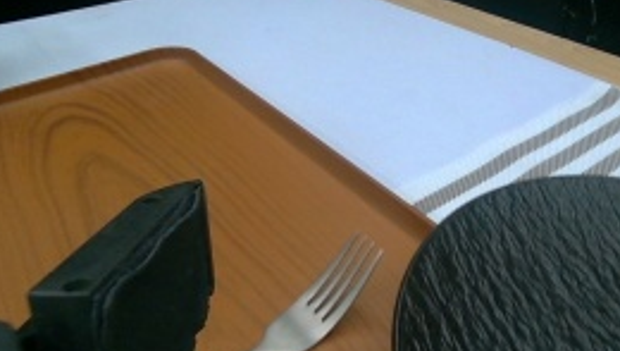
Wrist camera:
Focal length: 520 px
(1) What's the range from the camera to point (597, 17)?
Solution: about 1.74 meters
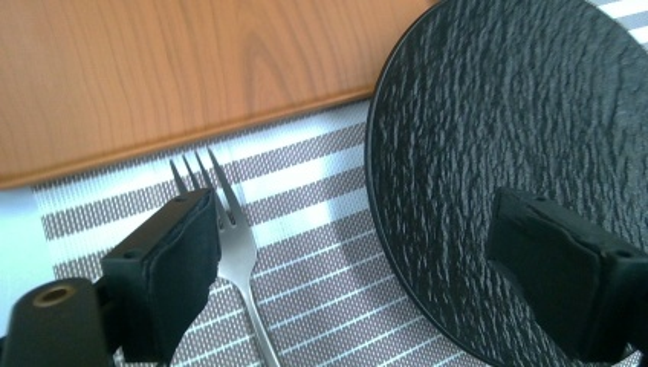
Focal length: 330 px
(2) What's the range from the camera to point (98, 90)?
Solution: about 0.16 meters
